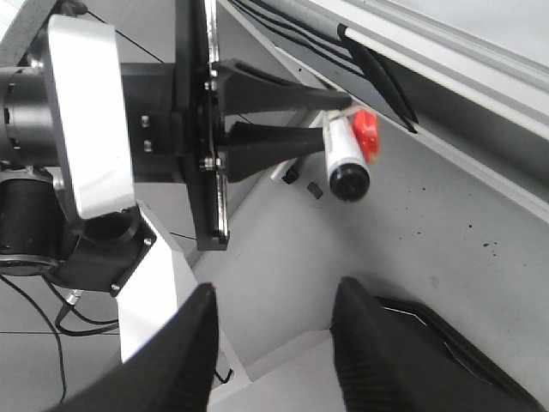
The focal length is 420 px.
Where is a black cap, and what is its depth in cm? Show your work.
Position in the image: (349, 179)
Edge pixels: (329, 182), (369, 182)
Span in pixels = 369 - 329 = 40 px
Physical span: about 1.4 cm
Depth = focal length * physical span / span in pixels = 420 * 1.4 / 40 = 14.7 cm
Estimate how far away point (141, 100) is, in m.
0.213
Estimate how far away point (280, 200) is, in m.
1.385
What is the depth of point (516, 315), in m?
0.940
